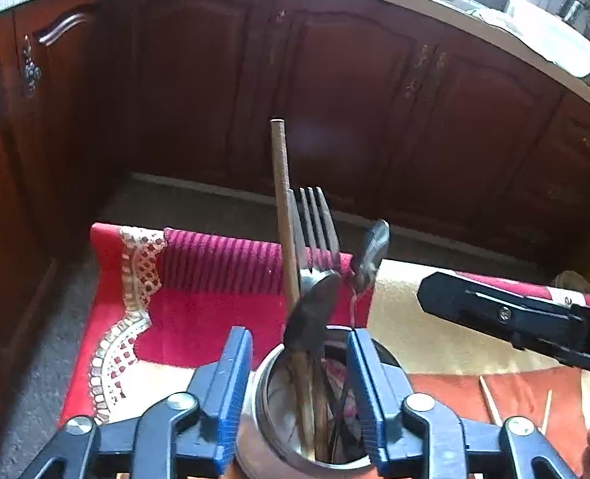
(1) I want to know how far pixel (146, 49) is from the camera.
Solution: Depth: 77.7 centimeters.
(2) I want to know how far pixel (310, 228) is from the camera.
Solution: Depth: 16.9 centimeters.
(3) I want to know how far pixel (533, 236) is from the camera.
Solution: Depth: 108.3 centimeters.
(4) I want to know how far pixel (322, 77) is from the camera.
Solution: Depth: 82.4 centimeters.
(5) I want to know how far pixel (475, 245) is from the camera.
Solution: Depth: 116.6 centimeters.
